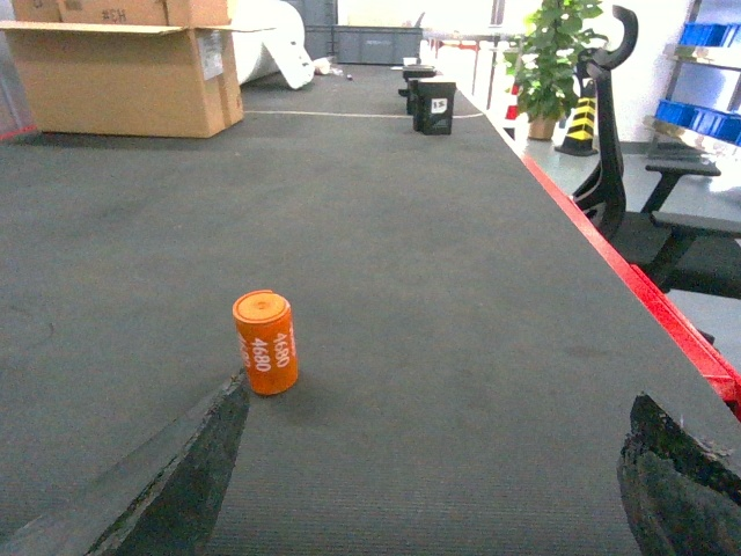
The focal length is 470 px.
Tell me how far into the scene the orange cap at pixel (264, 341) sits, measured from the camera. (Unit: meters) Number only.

0.368

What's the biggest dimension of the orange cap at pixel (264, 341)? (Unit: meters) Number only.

0.090

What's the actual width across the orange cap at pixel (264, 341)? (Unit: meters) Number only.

0.043

